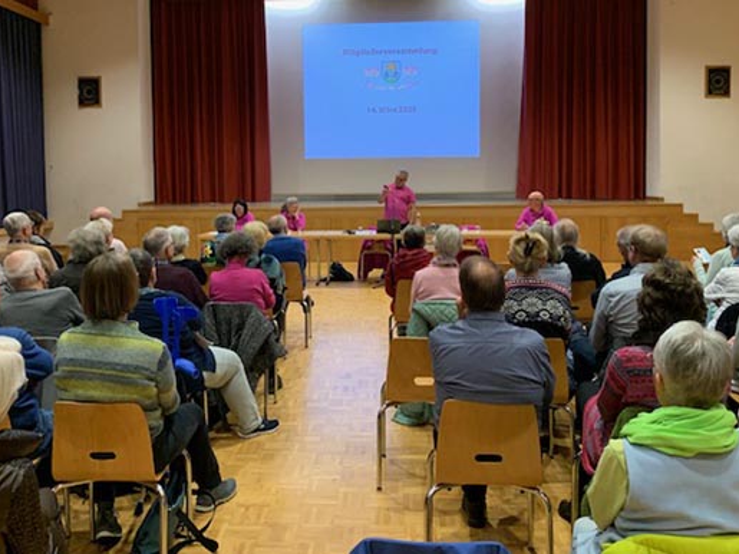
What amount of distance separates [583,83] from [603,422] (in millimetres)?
11023

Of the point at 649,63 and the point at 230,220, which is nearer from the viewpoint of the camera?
the point at 230,220

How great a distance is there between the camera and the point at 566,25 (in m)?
12.9

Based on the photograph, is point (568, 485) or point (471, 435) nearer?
point (471, 435)

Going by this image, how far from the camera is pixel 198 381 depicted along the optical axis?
3.93m

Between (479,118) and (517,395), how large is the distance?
10.6 metres

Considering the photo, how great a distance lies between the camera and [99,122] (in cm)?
1296

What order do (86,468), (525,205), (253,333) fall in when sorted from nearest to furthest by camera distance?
(86,468) → (253,333) → (525,205)

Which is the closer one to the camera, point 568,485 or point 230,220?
point 568,485

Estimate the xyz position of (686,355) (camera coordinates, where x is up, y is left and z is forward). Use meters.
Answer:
(-0.19, -0.75, 2.08)

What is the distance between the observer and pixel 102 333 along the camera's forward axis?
9.66ft

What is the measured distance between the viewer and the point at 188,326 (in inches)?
154

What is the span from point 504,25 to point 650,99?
2456 mm

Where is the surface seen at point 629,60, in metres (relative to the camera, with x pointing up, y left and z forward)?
(3.22, -3.87, 12.98)

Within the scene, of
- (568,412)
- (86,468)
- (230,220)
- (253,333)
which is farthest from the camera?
(230,220)

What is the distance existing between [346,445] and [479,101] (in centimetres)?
959

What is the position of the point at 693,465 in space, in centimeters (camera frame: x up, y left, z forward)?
(-42, -72, 194)

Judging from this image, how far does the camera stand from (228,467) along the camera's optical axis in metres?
4.24

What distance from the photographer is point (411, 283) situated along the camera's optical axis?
6.01 metres

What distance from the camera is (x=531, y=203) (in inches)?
403

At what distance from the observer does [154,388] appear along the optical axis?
9.69 ft

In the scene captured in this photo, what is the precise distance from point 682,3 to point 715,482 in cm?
1189

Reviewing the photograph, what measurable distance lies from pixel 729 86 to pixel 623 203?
2263 mm
